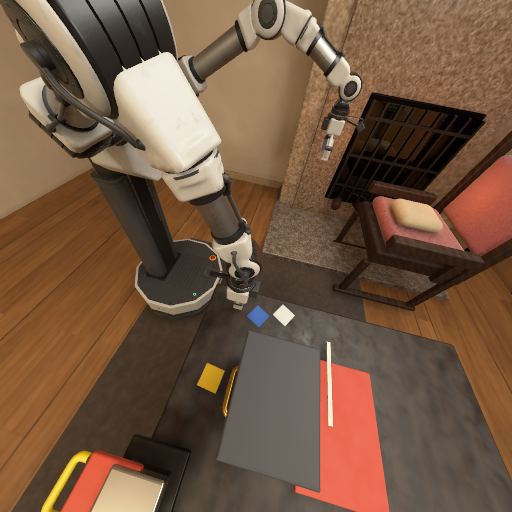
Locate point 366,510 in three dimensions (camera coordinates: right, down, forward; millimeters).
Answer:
(205, 472, 345)

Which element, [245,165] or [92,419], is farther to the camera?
[245,165]

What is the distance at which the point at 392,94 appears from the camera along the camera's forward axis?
133.1cm

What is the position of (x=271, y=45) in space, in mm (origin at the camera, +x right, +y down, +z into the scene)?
(133, -1806, 1594)

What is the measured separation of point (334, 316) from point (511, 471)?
154.6cm

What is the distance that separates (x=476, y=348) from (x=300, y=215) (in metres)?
1.802

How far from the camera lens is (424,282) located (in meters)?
1.701

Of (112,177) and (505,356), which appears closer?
(112,177)

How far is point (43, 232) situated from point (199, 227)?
4.347ft

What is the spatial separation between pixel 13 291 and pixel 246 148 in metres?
2.417

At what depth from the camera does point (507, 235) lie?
0.984m

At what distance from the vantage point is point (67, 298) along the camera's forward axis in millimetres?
1308

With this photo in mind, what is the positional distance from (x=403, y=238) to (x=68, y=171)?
127.85 inches

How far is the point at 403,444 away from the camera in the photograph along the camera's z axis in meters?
0.420

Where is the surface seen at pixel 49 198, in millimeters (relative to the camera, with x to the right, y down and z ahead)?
(-2126, -592, 1913)

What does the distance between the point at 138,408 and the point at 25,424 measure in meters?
0.510

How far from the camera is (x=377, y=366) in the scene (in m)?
0.517

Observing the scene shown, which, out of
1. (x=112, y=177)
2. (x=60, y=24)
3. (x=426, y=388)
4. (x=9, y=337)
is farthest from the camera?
(x=9, y=337)

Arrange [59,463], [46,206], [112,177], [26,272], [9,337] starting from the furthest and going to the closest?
[46,206] > [26,272] > [9,337] > [59,463] > [112,177]

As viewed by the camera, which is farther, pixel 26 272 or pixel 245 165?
pixel 245 165

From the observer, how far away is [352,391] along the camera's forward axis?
0.460 meters

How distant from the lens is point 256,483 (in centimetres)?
36.0

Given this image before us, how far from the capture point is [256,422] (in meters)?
0.250
